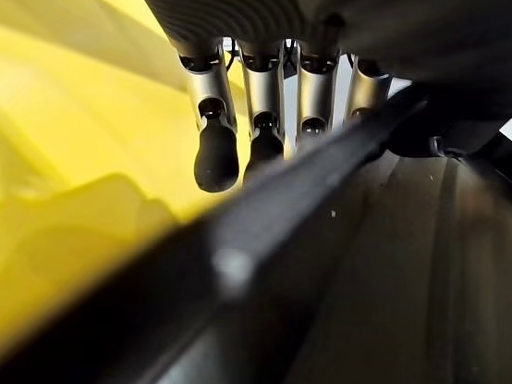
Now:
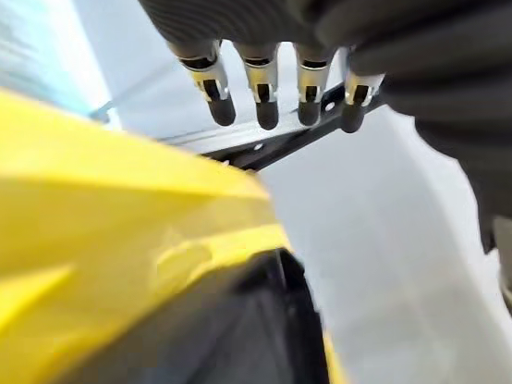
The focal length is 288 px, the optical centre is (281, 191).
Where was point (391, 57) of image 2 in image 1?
on the gripper
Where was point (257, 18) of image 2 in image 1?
on the gripper
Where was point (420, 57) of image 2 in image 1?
on the gripper
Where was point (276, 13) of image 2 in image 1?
on the gripper
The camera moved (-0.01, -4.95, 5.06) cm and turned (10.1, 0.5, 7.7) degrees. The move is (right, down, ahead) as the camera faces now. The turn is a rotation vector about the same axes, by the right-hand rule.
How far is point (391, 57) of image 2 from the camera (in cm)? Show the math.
Same point in image 1: it moves with the camera, so can't triangulate
Depth ≈ 7.0 cm
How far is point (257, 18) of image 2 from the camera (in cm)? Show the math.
Same point in image 1: it moves with the camera, so can't triangulate
Depth ≈ 8.1 cm
